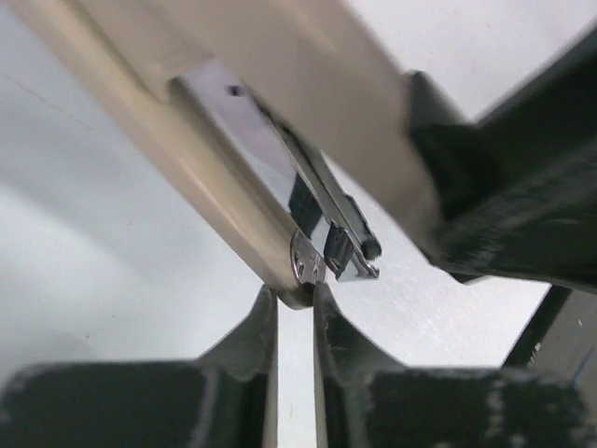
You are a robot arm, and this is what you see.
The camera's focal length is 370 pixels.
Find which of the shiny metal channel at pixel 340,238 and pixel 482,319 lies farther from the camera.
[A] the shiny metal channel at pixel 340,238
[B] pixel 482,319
[B] pixel 482,319
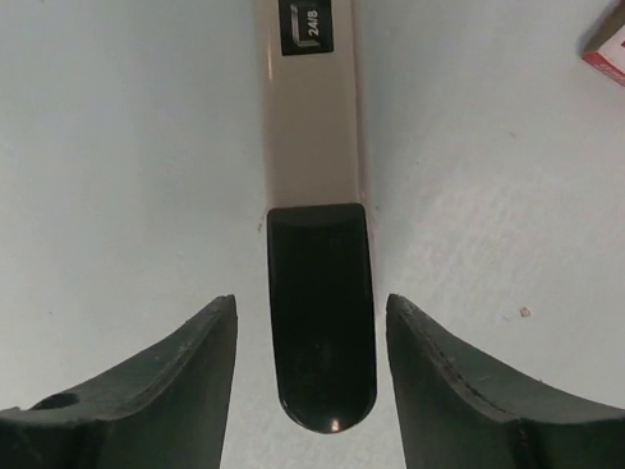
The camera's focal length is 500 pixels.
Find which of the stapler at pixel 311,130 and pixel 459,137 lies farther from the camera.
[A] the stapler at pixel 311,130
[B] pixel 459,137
[B] pixel 459,137
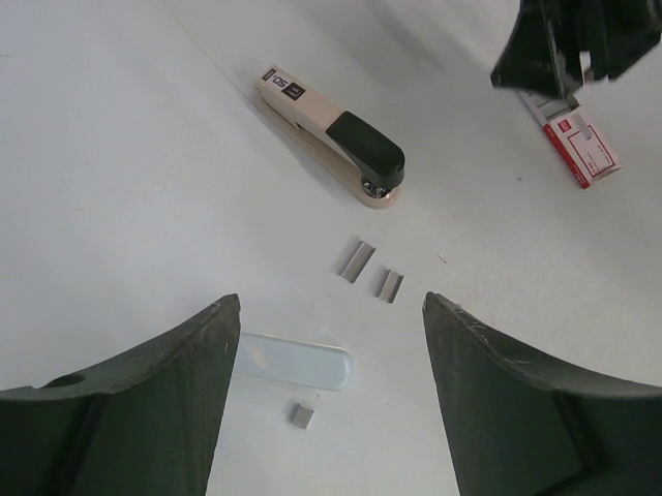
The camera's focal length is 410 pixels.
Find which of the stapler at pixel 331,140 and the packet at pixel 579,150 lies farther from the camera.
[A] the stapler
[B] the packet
[B] the packet
